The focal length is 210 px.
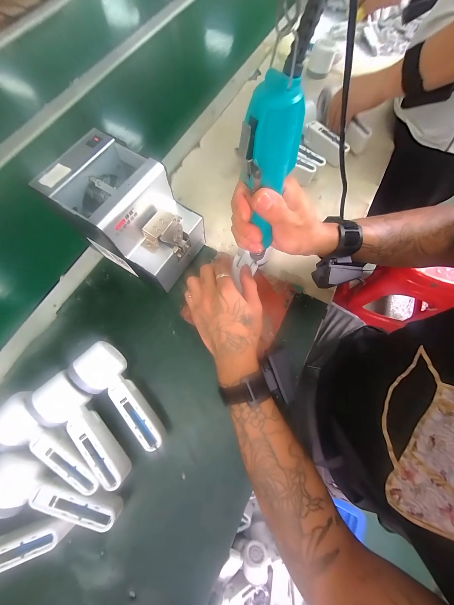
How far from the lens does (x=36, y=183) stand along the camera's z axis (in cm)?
26.4

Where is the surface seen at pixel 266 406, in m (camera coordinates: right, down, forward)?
(0.047, 0.124, 0.256)

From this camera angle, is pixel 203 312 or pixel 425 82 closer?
pixel 203 312

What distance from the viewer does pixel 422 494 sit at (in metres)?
0.192

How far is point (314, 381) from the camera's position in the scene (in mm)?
467

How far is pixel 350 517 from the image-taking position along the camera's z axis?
19.85 inches

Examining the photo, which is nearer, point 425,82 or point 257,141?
point 257,141

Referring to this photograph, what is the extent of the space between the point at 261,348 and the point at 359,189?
40.6 centimetres

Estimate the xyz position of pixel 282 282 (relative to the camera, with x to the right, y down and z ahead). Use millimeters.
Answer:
(90, -32, 349)

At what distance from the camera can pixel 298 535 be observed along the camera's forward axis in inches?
8.38

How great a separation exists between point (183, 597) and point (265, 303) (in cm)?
37.6

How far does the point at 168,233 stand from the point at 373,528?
611mm

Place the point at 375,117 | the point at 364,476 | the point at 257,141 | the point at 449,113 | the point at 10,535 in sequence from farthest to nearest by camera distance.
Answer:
1. the point at 375,117
2. the point at 449,113
3. the point at 364,476
4. the point at 10,535
5. the point at 257,141

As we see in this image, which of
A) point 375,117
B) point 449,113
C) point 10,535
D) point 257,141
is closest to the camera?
point 257,141

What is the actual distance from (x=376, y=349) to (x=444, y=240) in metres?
0.220

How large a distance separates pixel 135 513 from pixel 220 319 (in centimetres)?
28.7

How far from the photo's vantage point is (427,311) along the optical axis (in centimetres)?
82.6

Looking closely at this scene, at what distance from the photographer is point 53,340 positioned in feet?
1.085

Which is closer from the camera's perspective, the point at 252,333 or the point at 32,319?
the point at 252,333

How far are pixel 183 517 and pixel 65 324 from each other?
32.8cm

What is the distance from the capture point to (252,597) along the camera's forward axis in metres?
0.496

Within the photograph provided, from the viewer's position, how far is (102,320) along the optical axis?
1.196ft

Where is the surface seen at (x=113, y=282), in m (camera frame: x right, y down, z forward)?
(-0.205, -0.037, 0.387)
